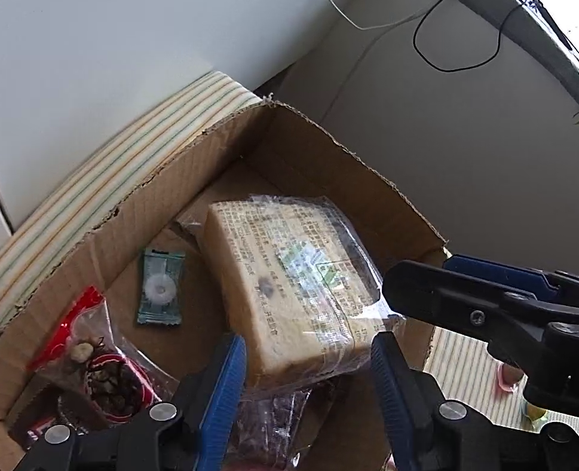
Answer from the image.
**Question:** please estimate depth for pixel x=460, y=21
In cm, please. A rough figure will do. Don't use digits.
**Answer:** Forty-seven centimetres.

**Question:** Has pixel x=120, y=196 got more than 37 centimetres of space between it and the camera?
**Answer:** No.

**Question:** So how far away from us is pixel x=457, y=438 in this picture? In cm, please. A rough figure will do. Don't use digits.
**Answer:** Six centimetres.

